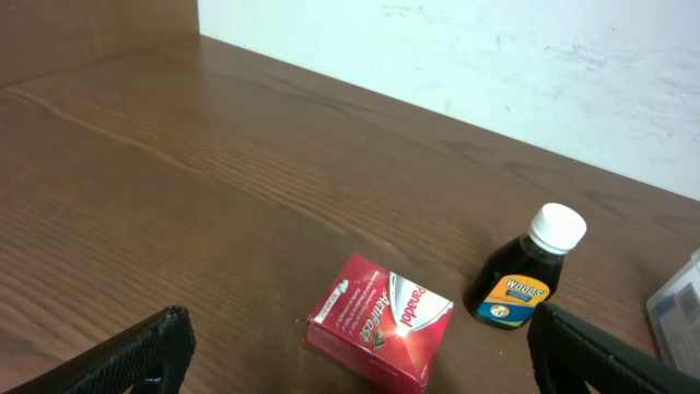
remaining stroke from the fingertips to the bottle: 135 mm
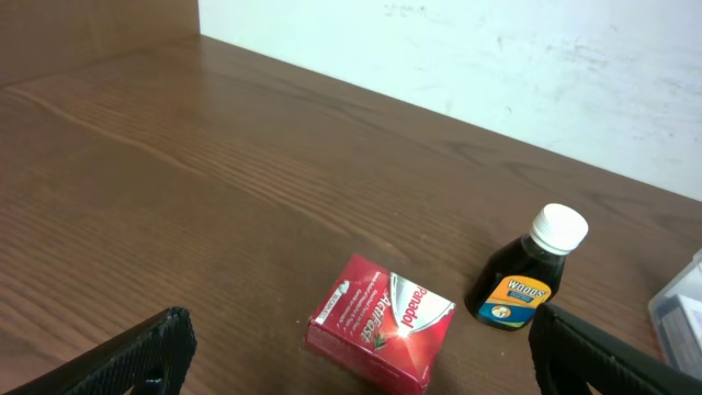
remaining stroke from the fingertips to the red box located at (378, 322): 109 mm
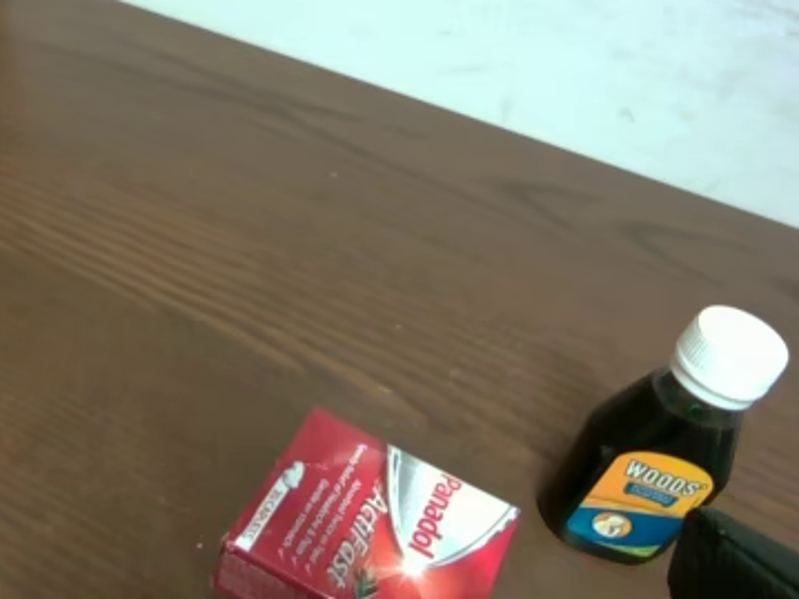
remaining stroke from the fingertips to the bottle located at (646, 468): 135 mm
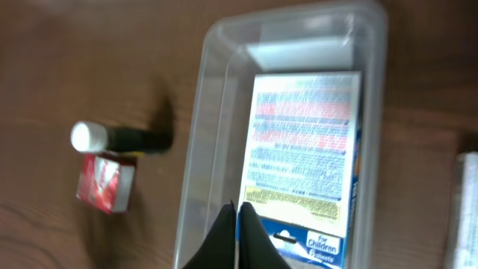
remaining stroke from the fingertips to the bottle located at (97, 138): 150 mm
